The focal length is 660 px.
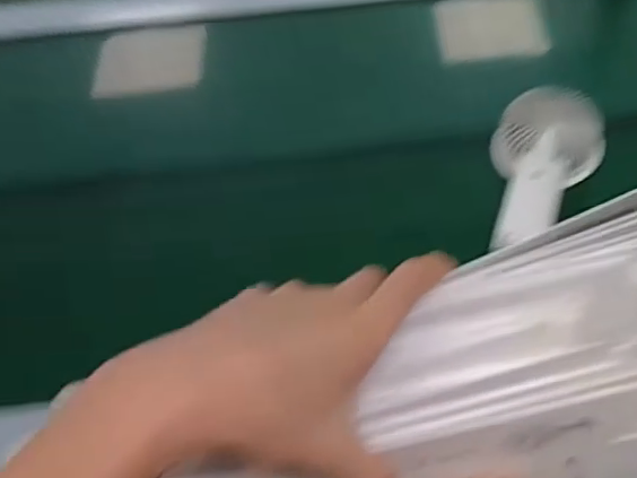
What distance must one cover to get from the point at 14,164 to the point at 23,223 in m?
0.091

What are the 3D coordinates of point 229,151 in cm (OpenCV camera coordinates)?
(-10.1, -10.5, 83.1)

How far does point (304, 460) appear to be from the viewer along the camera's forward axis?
0.924ft

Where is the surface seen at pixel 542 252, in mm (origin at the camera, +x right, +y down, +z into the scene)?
(121, 7, 340)

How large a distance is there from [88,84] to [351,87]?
35.3cm

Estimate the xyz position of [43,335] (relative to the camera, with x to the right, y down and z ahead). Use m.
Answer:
(-0.222, 0.080, 0.604)

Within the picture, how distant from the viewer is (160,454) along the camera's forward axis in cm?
25.0

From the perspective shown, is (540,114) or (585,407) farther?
(540,114)

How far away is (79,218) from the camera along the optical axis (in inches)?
25.83

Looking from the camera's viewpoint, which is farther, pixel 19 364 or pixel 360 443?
pixel 19 364

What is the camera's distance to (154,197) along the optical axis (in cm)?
74.3

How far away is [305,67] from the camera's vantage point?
90.4 cm

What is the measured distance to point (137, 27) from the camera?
0.739m

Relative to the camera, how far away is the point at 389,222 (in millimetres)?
497

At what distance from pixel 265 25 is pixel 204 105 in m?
0.142

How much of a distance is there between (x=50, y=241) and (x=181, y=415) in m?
0.412

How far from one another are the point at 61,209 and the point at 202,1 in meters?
0.269

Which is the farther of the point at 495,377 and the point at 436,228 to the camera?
the point at 436,228

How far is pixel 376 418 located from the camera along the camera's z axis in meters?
0.299

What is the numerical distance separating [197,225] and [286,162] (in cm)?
15.8

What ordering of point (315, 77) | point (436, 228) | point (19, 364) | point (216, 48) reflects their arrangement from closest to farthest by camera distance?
1. point (436, 228)
2. point (19, 364)
3. point (216, 48)
4. point (315, 77)

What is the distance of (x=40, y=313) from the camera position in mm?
601

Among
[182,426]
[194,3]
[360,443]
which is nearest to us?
[182,426]
